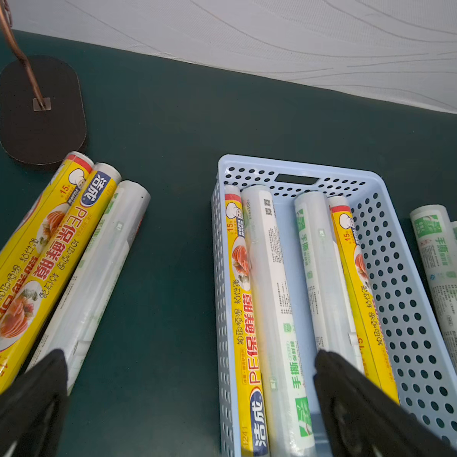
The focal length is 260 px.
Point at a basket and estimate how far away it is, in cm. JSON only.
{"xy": [431, 394], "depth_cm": 29.1}
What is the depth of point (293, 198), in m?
0.420
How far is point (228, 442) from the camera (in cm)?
25.5
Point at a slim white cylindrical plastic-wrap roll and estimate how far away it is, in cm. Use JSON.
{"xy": [286, 400], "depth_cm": 26.8}
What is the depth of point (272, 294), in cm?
31.4
